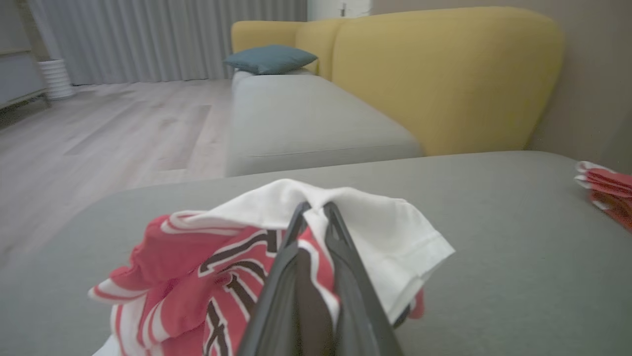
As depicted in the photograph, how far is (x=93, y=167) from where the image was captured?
1.197 metres

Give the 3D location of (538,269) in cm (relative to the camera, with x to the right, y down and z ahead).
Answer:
(25.4, 9.2, 26.6)

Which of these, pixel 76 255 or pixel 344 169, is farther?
pixel 344 169

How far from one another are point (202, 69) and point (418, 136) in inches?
132.99

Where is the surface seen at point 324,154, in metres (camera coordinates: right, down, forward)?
(0.021, -0.090, 0.635)

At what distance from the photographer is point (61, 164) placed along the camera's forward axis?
121.0 cm

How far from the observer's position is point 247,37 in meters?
2.428

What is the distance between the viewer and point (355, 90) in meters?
1.216

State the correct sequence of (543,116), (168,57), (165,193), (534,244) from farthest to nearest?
(168,57)
(543,116)
(165,193)
(534,244)

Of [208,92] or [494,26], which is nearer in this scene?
[494,26]

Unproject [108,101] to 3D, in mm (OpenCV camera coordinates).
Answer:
(-2026, -849, 2265)

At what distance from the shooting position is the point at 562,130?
0.657 m

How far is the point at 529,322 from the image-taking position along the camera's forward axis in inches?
8.66

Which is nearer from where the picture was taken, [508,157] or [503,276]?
[503,276]

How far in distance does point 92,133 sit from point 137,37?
6.761 feet

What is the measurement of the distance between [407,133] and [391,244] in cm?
69.2

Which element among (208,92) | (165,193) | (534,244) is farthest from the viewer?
(208,92)

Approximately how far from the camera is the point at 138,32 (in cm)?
280.9

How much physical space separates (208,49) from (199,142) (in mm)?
2334

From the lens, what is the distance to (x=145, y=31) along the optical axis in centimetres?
282.0

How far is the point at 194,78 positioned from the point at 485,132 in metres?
3.599

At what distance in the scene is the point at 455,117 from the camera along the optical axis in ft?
2.144

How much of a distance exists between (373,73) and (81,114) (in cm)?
236.4
